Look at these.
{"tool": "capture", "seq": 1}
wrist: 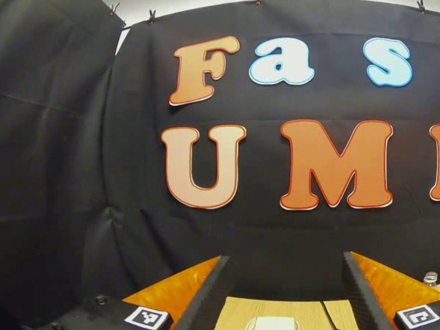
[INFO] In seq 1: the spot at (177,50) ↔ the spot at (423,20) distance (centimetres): 112.7
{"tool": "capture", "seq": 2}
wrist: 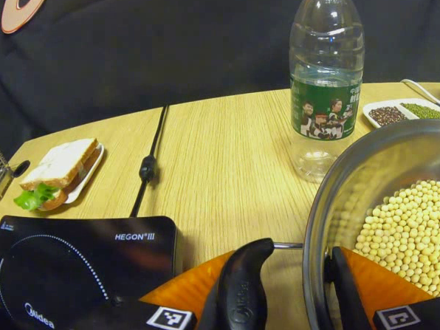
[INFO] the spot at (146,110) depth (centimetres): 47.4
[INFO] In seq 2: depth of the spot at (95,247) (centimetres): 16.3
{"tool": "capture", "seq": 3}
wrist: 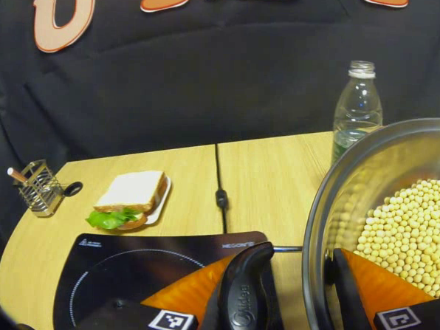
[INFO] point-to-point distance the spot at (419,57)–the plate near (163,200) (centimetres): 70.9
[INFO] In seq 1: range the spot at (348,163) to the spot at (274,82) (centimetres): 38.4
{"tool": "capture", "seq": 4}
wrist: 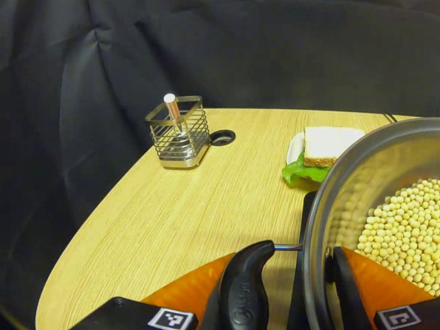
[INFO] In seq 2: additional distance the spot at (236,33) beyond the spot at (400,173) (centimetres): 21.1
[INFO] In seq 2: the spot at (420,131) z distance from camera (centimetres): 14.3
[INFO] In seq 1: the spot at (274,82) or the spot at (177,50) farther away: spot at (177,50)
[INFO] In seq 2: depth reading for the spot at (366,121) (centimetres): 29.6
